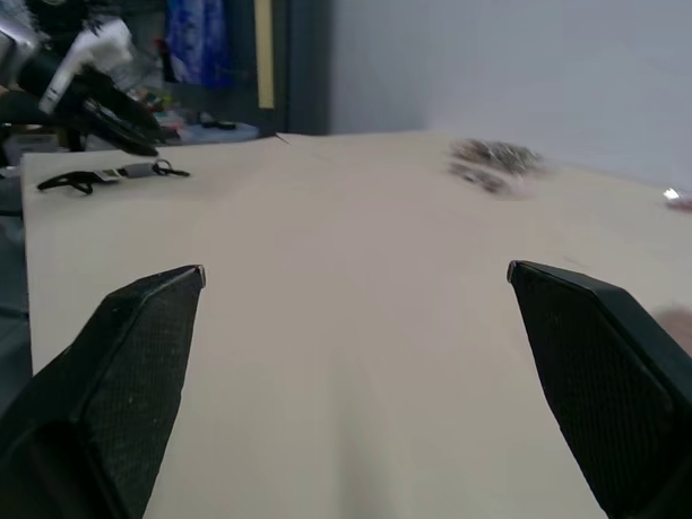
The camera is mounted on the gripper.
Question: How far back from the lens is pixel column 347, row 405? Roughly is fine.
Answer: 21 cm from the camera.

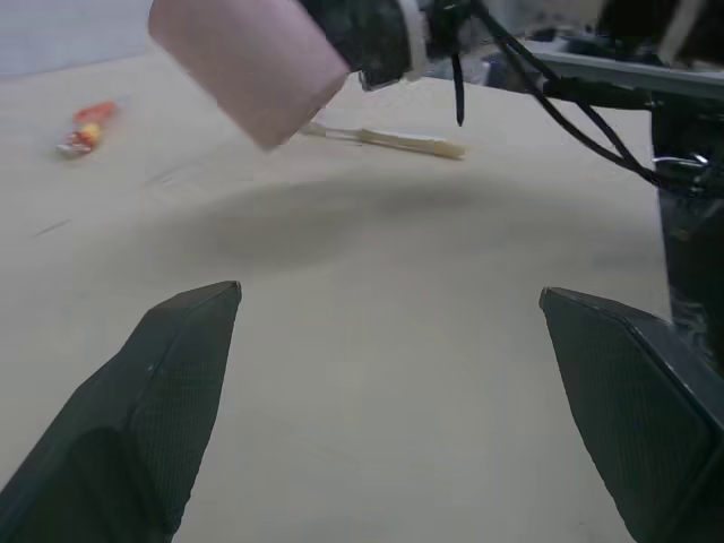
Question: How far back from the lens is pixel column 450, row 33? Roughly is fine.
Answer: 27 cm from the camera.

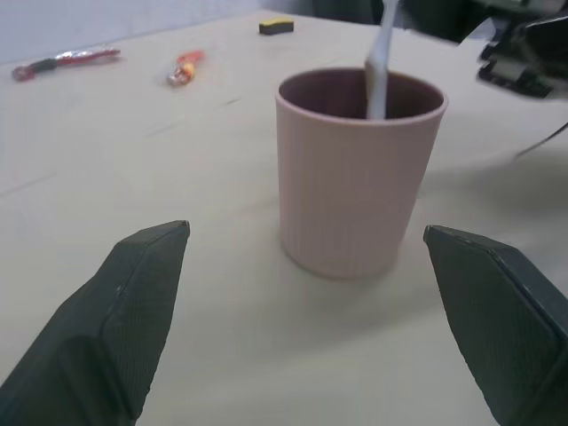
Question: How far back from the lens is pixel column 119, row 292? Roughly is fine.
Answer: 6 cm from the camera.

